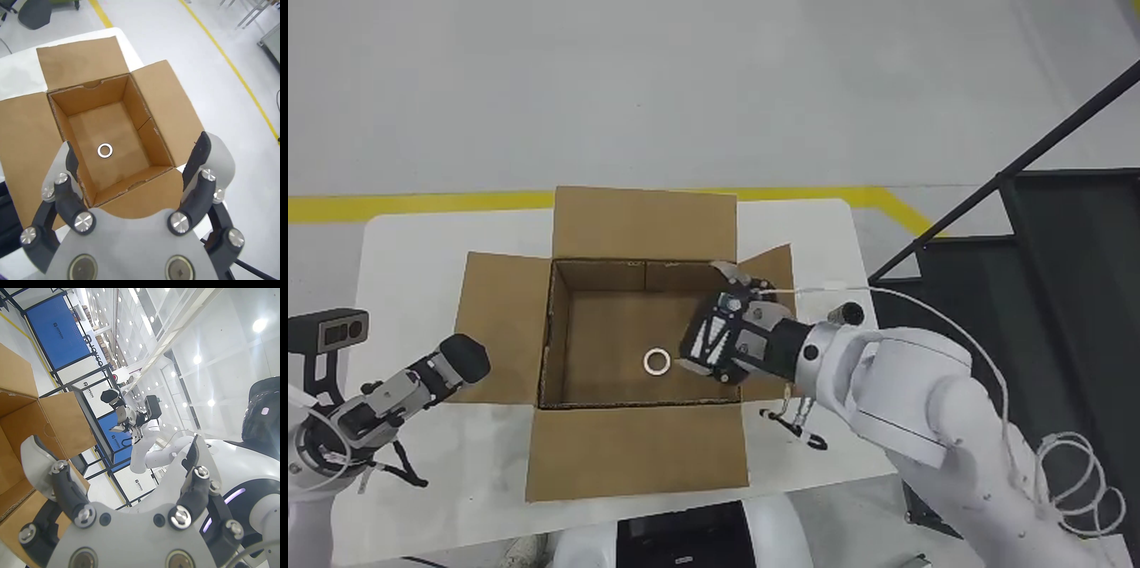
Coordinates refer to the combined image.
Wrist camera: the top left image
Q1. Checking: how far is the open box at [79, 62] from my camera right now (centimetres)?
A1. 32.2 centimetres

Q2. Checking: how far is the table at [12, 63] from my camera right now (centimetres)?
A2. 42.5 centimetres

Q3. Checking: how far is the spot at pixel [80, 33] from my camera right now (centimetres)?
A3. 119.7 centimetres

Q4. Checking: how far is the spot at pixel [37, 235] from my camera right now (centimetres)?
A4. 6.1 centimetres

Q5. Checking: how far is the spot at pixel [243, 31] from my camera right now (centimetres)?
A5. 202.5 centimetres

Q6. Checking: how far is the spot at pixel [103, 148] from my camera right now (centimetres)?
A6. 45.1 centimetres

